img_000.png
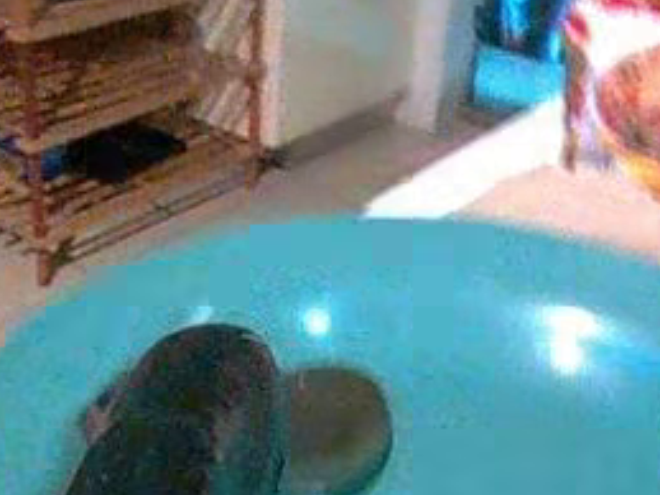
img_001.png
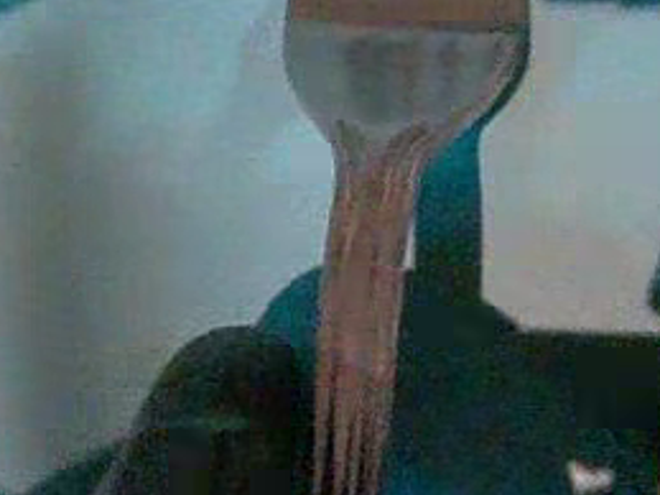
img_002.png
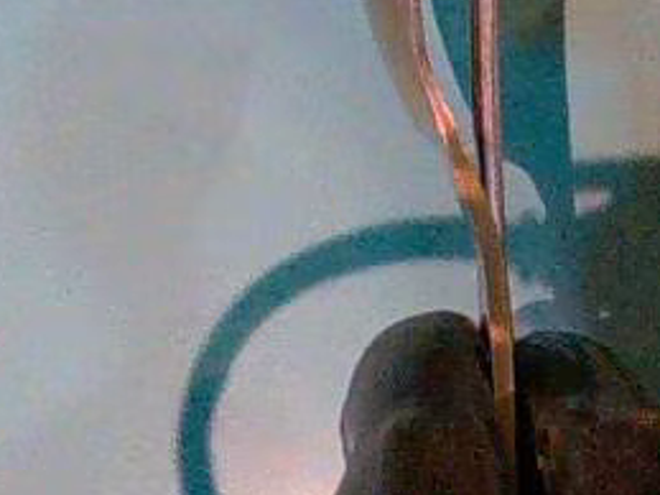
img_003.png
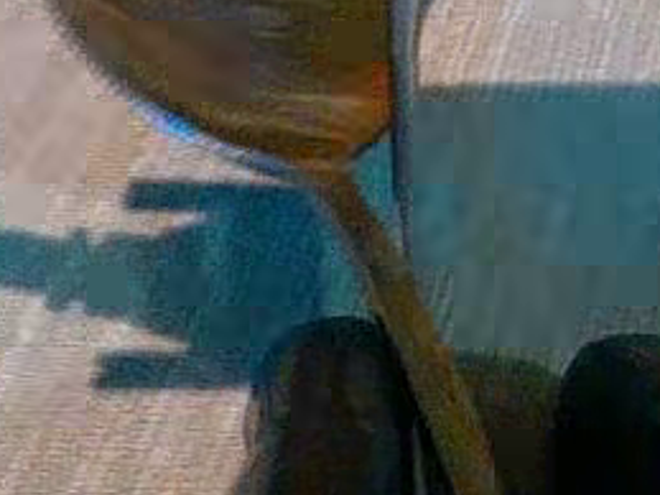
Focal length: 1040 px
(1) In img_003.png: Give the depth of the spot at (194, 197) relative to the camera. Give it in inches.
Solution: 4.5
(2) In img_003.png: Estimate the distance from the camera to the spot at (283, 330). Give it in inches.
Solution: 4.2
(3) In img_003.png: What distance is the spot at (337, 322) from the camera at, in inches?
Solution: 4.2
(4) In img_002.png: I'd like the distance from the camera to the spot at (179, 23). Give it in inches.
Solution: 6.0
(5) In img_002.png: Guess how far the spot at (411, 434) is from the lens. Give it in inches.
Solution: 2.9
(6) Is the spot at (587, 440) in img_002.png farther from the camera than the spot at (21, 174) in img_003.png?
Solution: No
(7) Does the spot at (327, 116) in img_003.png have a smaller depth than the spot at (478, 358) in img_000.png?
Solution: Yes
